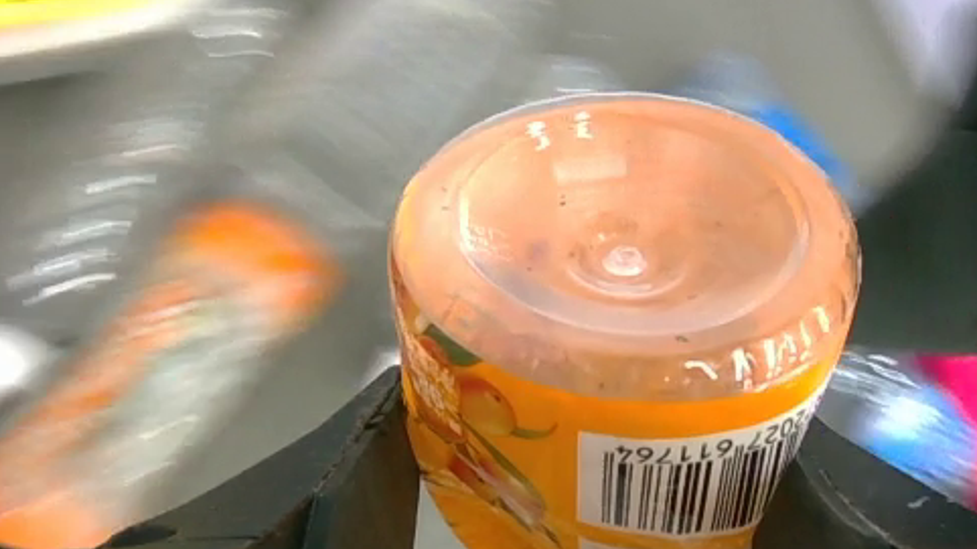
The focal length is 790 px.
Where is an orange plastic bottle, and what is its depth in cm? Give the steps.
Position in the image: (623, 302)
Edges: (392, 292), (795, 452)
Span in the image = √((795 - 392)² + (452 - 292)²) = 434 px
Actual span ≈ 5.3 cm
Distance = focal length × actual span / span in the image = 790 × 5.3 / 434 = 9.6 cm
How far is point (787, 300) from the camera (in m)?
0.090
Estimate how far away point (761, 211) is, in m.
0.100
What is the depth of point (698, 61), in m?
0.571
